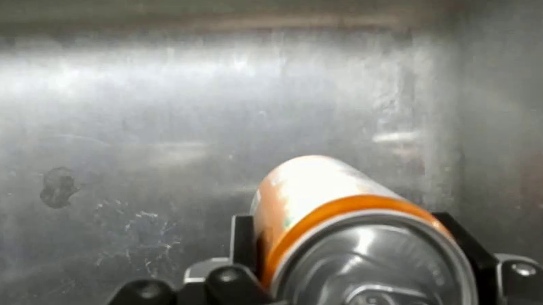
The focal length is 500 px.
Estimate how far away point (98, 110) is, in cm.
24.3
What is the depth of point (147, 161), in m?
0.248
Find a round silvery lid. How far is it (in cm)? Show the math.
Pixel: (378, 277)
Edge pixels: (276, 286), (473, 277)
Size in the image = √((473 − 276)² + (286 − 277)²) = 197 px
Actual size ≈ 5.2 cm
Distance from the camera = focal length × actual size ÷ size in the image = 500 × 5.2 ÷ 197 = 13.2 cm
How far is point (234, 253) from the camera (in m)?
0.140
